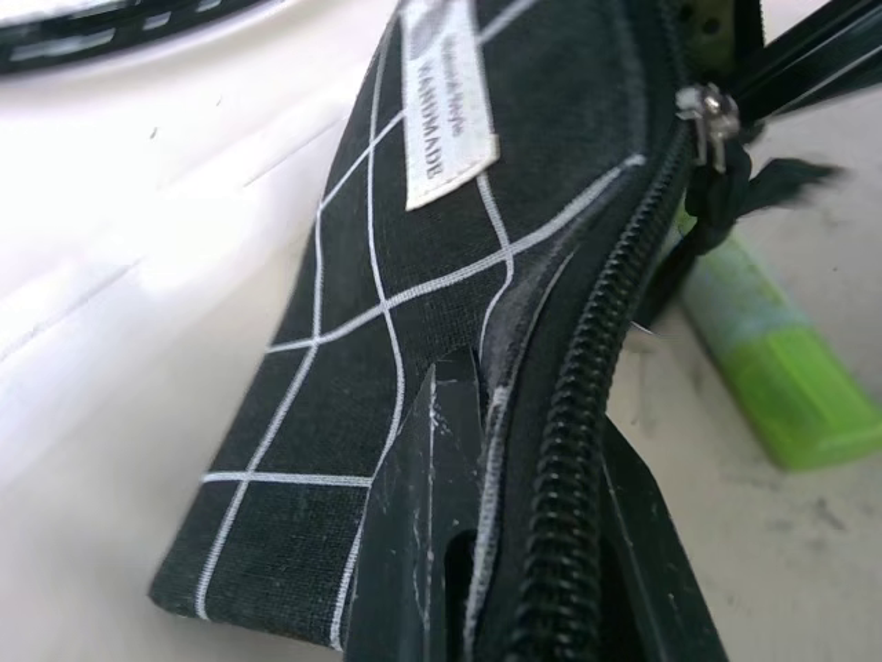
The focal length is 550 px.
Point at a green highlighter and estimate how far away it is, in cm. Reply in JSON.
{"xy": [813, 417], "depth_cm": 13.3}
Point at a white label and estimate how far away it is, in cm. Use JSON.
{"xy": [451, 144], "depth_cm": 11.8}
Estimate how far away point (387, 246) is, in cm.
12.9
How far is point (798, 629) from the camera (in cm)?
11.7
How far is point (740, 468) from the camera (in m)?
0.14
